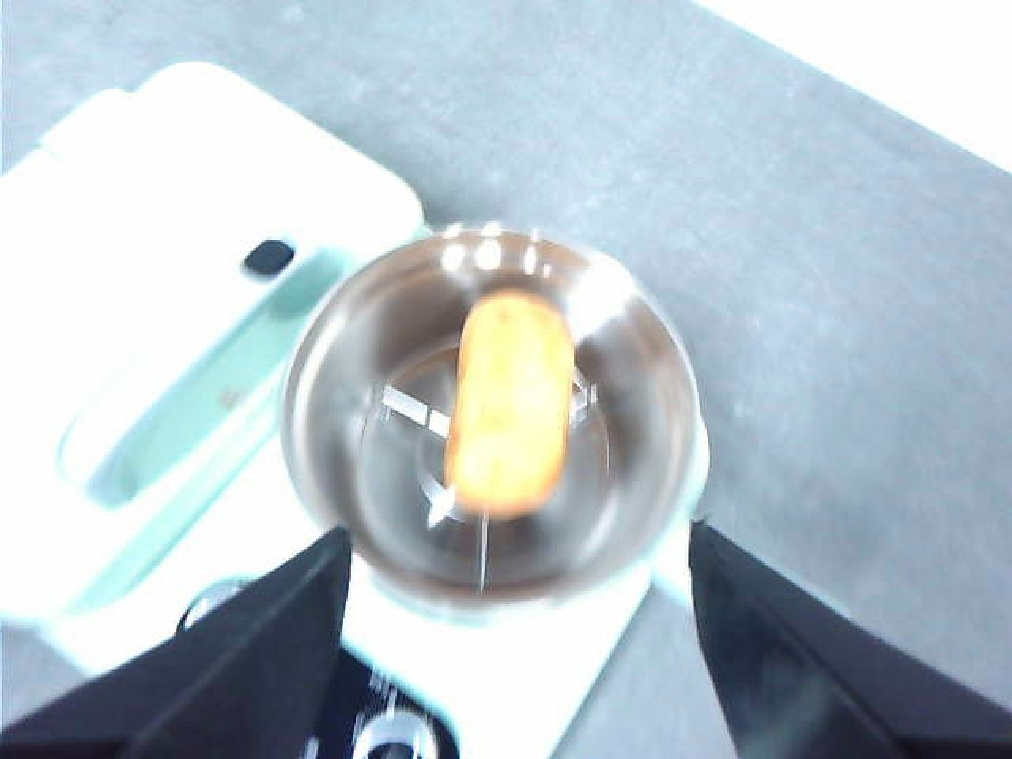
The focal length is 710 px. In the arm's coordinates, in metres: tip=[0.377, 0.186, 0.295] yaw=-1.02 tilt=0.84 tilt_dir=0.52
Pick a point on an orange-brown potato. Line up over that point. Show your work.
Orange-brown potato: at (503, 462)
Spot straight below the gripper: (496, 665)
Offset right in the picture ≈ -0.001 m
Offset up in the picture ≈ 0.062 m
Picture right, in the arm's axes = (cos(yaw), sin(yaw)) = (cos(-1.02), sin(-1.02)) = (0.523, -0.852)
Picture up, in the arm's axes = (-sin(yaw), cos(yaw)) = (0.852, 0.523)
Move = offset right · picture right + offset up · picture up = -0.001 · (0.523, -0.852) + 0.062 · (0.852, 0.523) = (0.052, 0.033) m
New position = tip + move = (0.377, 0.186) + (0.052, 0.033) = (0.429, 0.219) m
Length of the move = √(0.052² + 0.033²) = 0.062 m
Lined up to begin with (within 0.02 m)? 0.062 ≥ 0.02, so no
